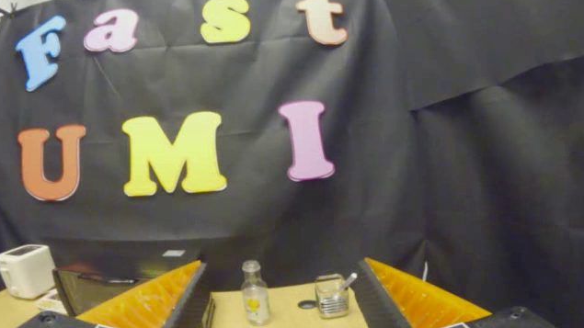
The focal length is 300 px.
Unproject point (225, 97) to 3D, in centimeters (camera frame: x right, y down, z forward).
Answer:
(-23.6, -26.8, 101.3)

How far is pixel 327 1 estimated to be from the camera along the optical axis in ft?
3.632

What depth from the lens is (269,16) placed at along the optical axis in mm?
1063

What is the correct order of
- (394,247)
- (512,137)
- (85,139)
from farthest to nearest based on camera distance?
(394,247), (85,139), (512,137)

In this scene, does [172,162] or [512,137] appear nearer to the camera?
[512,137]

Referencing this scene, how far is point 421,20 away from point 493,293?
1.096 metres

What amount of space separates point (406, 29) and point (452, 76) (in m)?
0.369

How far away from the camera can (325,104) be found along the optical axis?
1053mm

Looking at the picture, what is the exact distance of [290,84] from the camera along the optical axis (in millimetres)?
1050

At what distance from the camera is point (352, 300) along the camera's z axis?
70.7 cm

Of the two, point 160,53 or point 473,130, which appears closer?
point 473,130

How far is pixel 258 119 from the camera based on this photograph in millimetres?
1019

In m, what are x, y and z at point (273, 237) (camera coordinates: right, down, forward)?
(-0.062, 0.291, 0.999)

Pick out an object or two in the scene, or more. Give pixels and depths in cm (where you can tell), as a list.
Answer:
- small glass bottle (257, 292)
- glass cup (332, 296)
- oven (86, 287): 51.9 cm

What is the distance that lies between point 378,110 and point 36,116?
1.373 meters

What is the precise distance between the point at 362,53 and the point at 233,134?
63.8 centimetres

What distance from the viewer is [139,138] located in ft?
3.066

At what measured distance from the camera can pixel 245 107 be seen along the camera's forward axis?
101.7 cm
